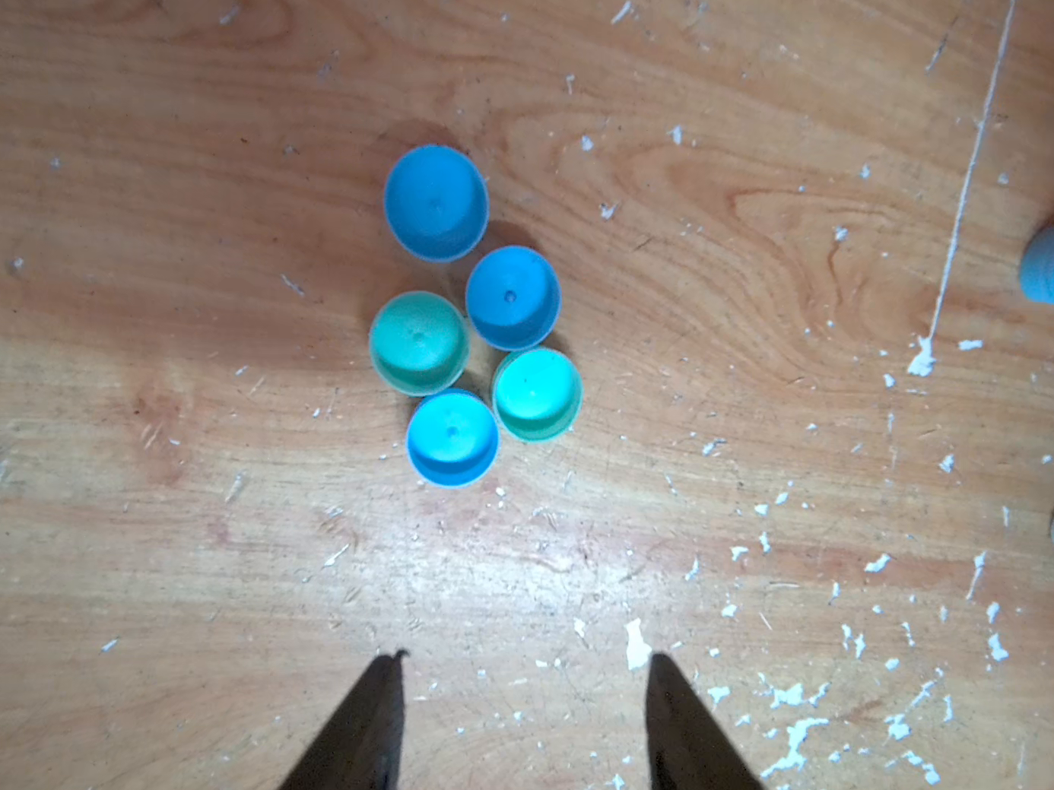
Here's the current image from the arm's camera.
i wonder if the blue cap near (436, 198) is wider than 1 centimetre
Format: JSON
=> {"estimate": true}
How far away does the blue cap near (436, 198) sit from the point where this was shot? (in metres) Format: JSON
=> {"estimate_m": 0.132}
